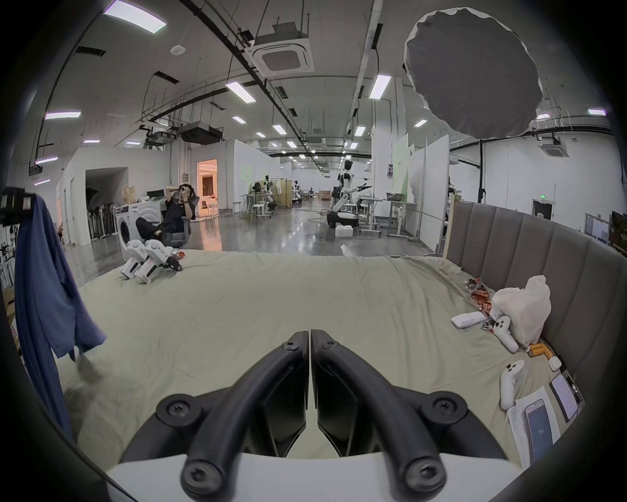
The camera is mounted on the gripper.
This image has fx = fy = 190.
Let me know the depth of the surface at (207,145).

approximately 569.8 centimetres

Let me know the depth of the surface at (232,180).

approximately 601.7 centimetres

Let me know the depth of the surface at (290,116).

approximately 602.0 centimetres

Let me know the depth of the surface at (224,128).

approximately 569.4 centimetres

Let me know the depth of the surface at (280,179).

approximately 642.8 centimetres

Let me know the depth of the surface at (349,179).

approximately 373.5 centimetres

